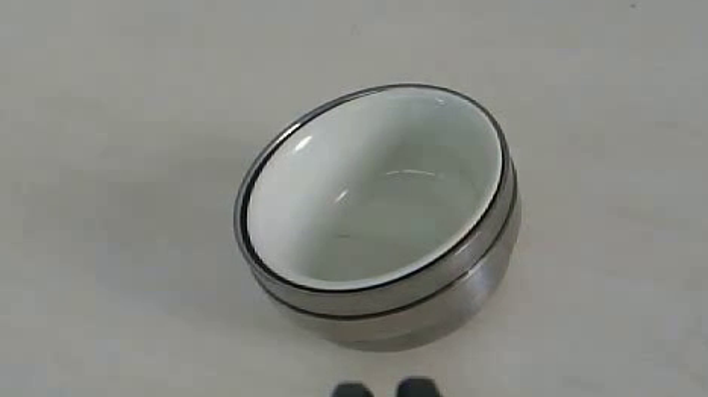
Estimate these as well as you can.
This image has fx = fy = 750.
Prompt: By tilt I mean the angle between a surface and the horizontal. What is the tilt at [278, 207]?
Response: 71°

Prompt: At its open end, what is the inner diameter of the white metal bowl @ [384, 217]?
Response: 4.9 inches

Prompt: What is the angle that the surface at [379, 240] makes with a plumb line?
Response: 78°

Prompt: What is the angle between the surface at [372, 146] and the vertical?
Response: 9°

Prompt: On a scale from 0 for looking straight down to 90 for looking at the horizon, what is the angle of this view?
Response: 48°

